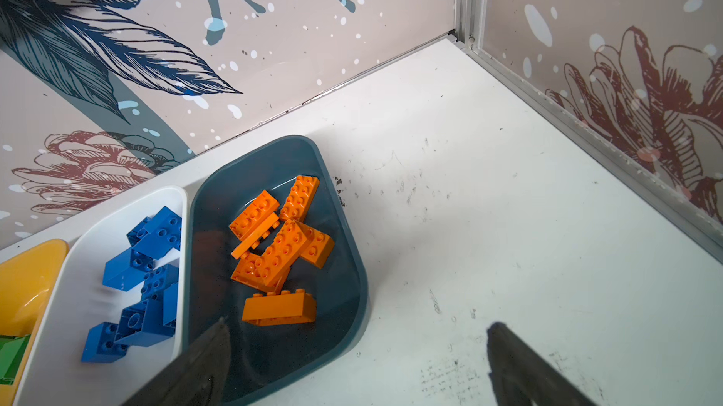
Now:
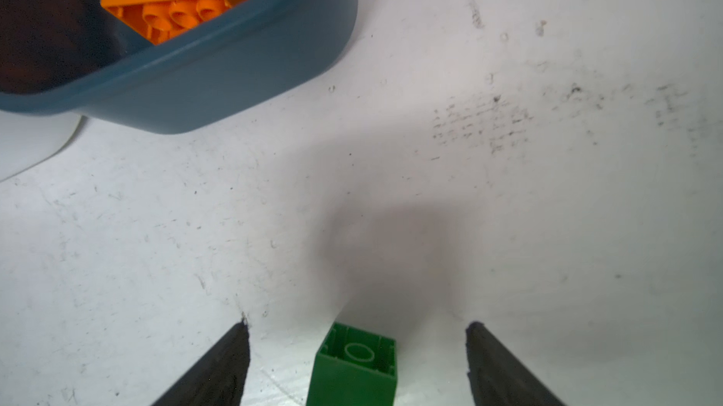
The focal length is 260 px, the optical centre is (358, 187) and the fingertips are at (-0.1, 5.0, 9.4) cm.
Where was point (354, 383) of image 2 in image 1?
out of view
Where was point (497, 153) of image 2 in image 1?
[463, 403]
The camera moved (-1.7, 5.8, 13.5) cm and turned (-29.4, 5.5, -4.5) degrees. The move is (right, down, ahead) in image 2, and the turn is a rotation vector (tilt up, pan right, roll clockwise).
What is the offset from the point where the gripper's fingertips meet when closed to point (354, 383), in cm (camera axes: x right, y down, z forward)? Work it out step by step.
Match in image 1: out of view, so can't triangulate
Estimated depth ≈ 9.5 cm
Right of the camera ≈ -0.2 cm
Down from the camera ≈ 6.8 cm
Offset = (right, down, depth) - fingertips = (-0.2, 6.8, 9.5) - (-0.1, 5.0, 9.4) = (-0.1, 1.8, 0.1) cm
Between the fingers? maybe
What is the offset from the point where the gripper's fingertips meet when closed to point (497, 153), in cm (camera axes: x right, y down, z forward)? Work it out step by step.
Match in image 1: (463, 403)
Lens distortion: small
Corrected for the turn = (463, 403) rotated by (29.4, -5.5, 4.5) degrees = (407, 236)
Disparity in x = 407 - 497 = -90 px
Pixels from centre = 407 - 358 = 49 px
Depth = (focal length * move right - pixels from centre * move ahead) / disparity = (260 * (-1.7) - 49 * 13.5) / (-90) = (-442 - 661.5) / (-90) = -1103.5 / (-90) = 12.3 cm
Right of the camera = (x - centre x) * depth / focal length = (497 - 358) * 12.3 / 260 = 6.6 cm
Down from the camera = (y - centre y) * depth / focal length = (153 - 187) * 12.3 / 260 = -1.6 cm
Offset = (right, down, depth) - fingertips = (6.6, -1.6, 12.3) - (-0.1, 5.0, 9.4) = (6.7, -6.6, 2.9) cm
Between the fingers? no
